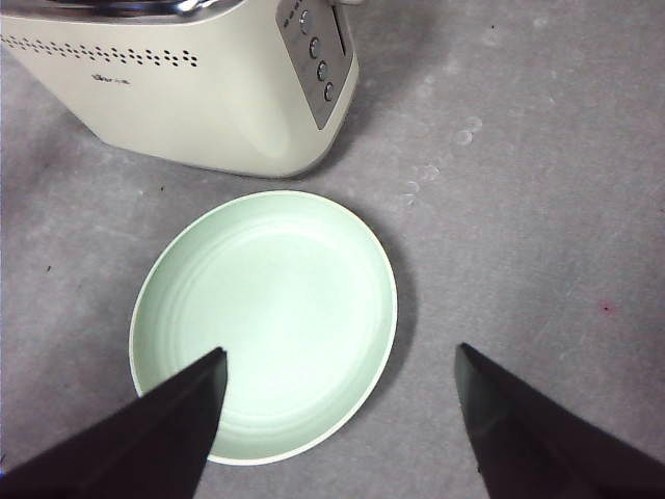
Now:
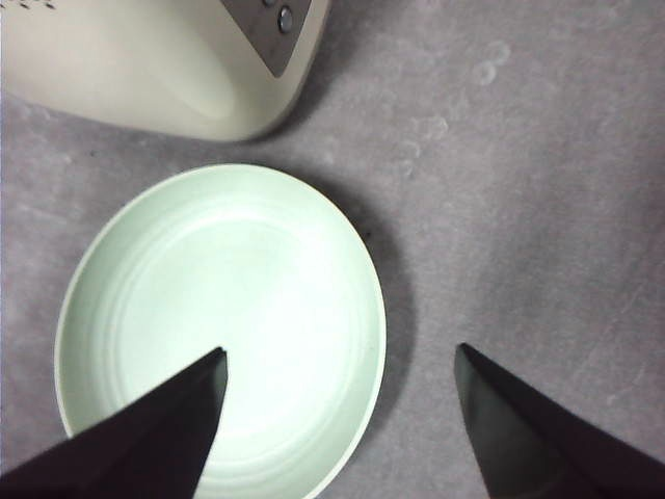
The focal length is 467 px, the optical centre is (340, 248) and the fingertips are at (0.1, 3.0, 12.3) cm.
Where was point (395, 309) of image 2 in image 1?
[401, 297]
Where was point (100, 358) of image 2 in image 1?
[163, 337]
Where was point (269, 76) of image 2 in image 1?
[315, 128]
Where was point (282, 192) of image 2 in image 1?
[319, 213]
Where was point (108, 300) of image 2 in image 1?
[172, 294]
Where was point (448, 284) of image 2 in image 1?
[441, 278]
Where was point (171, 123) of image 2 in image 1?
[235, 161]
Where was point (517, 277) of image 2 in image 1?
[492, 272]
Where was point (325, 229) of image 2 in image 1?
[351, 238]
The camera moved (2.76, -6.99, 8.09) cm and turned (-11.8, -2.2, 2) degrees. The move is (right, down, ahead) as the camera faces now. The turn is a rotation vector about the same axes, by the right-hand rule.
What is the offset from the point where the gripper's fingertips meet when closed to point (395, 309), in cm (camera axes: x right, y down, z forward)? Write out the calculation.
In image 1: (401, 297)
Lens distortion: small
With the camera's turn undone = (401, 297) rotated by (11.8, 2.2, -2) degrees = (419, 198)
Shift in y = 198 - 309 = -111 px
Pixels from centre = 198 - 248 = -50 px
Depth = (focal length * move down - pixels from centre * move ahead) / shift = (467 * (-6.99) - (-50) * 8.09) / (-111) = (-3264.33 - (-404.5)) / (-111) = -2859.83 / (-111) = 25.8 cm
Right of the camera = (x - centre x) * depth / focal length = (395 - 340) * 25.8 / 467 = 3.0 cm
Down from the camera = (y - centre y) * depth / focal length = (309 - 248) * 25.8 / 467 = 3.4 cm
Offset = (right, down, depth) - fingertips = (3.0, 3.4, 25.8) - (0.1, 3.0, 12.3) = (2.9, 0.4, 13.5) cm
Between the fingers? no
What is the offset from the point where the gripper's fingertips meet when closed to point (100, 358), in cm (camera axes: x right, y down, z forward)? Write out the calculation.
In image 1: (163, 337)
Lens distortion: small
With the camera's turn undone = (163, 337) rotated by (11.8, 2.2, -2) degrees = (188, 245)
Shift in y = 245 - 358 = -113 px
Pixels from centre = 245 - 248 = -3 px
Depth = (focal length * move down - pixels from centre * move ahead) / shift = (467 * (-6.99) - (-3) * 8.09) / (-113) = (-3264.33 - (-24.27)) / (-113) = -3240.06 / (-113) = 28.7 cm
Right of the camera ~ -14.6 cm
Down from the camera ~ 6.7 cm
Offset = (right, down, depth) - fingertips = (-14.6, 6.7, 28.7) - (0.1, 3.0, 12.3) = (-14.7, 3.7, 16.4) cm
Between the fingers? no
